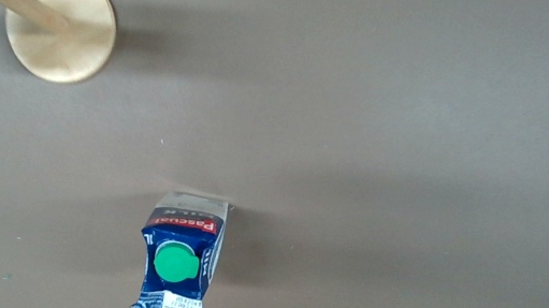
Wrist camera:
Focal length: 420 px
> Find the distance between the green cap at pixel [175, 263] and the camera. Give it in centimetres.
33.4
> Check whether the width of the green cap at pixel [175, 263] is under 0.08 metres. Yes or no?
Yes
